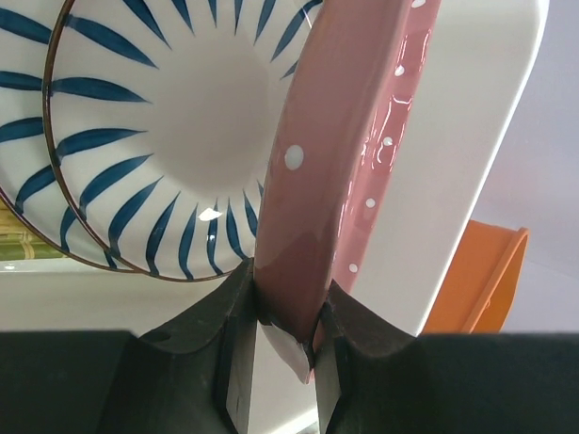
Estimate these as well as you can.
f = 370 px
- Guess how far the point at <479, 304> is from the lens.
- 50.3 centimetres
- Distance of the point at <290, 385> from the lens?
- 19.7 centimetres
- Does the point at <56, 298> lie farther from the camera than the point at <209, 329>?
- yep
- Which one's further back, the point at <143, 262> or the point at <440, 43>?
- the point at <440, 43>
